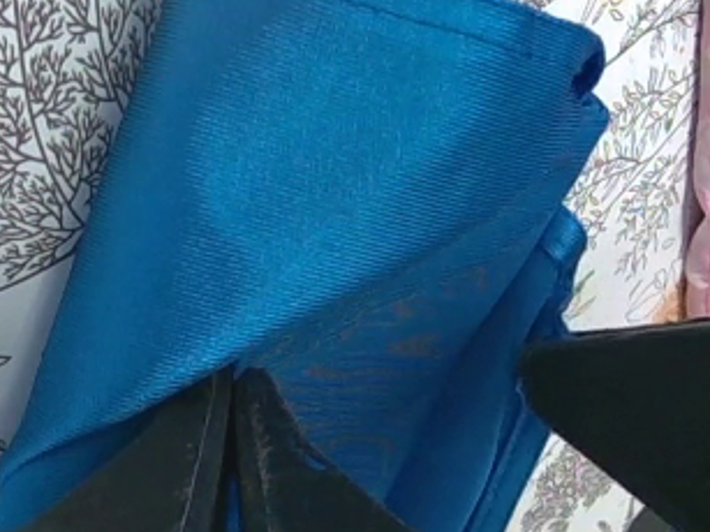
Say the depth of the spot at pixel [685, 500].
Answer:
Roughly 6.1 inches from the viewpoint.
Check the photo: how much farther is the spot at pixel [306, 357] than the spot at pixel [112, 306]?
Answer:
By about 1.2 inches.
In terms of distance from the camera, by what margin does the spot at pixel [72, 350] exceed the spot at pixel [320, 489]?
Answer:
The spot at pixel [72, 350] is farther by 1.0 inches.
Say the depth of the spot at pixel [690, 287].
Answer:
Its depth is about 12.8 inches.
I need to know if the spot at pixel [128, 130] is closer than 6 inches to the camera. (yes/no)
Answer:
yes
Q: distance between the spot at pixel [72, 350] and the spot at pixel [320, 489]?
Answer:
Just about 1.7 inches.
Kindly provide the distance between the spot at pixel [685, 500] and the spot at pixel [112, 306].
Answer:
3.9 inches
